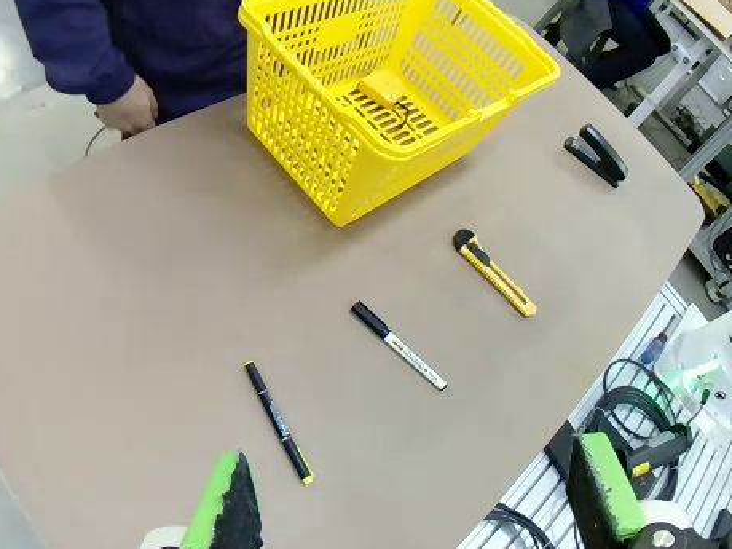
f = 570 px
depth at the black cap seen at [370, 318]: 63.6cm
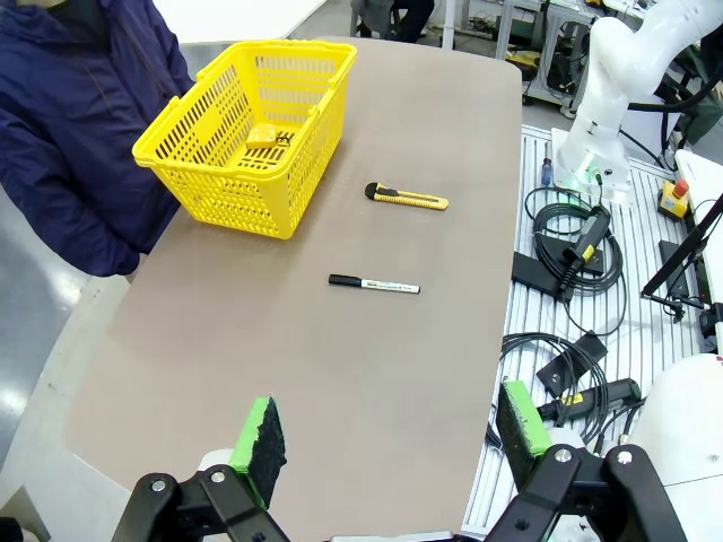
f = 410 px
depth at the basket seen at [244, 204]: 56.5cm
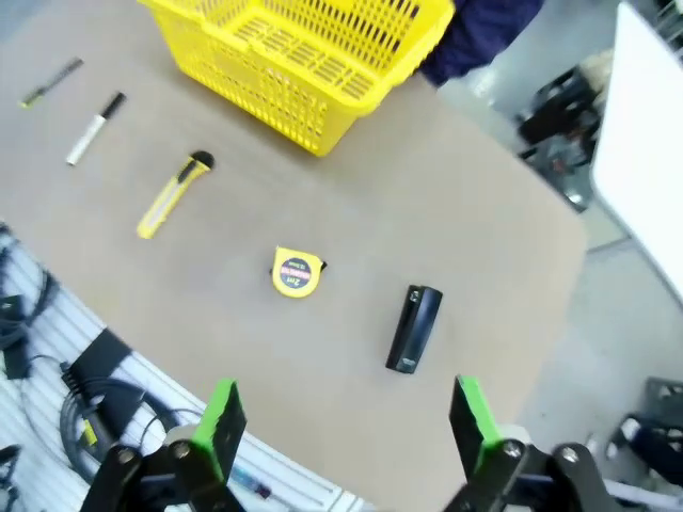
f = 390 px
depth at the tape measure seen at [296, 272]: 49.4cm
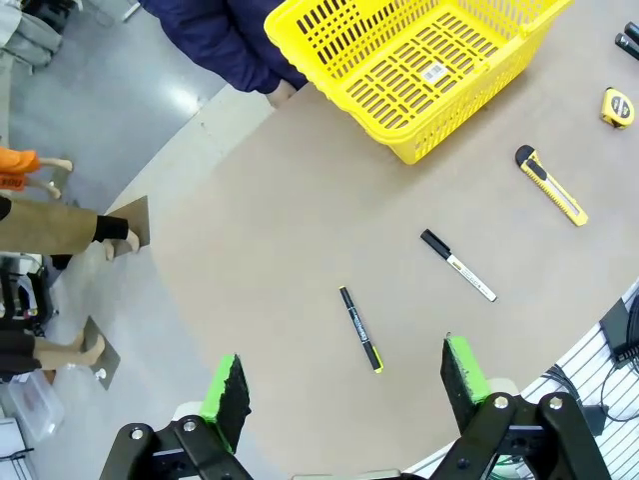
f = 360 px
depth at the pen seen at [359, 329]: 50.4cm
